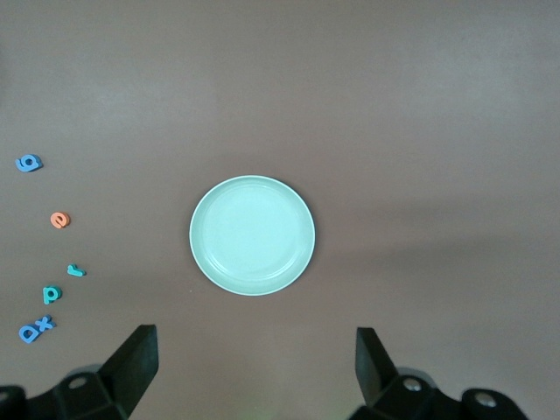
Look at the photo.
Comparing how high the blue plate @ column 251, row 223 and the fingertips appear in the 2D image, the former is higher.
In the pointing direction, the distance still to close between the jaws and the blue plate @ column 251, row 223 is 0.39 meters.
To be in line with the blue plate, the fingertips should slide 0.04 meters to the left.
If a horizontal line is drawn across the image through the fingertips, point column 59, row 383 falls below it.
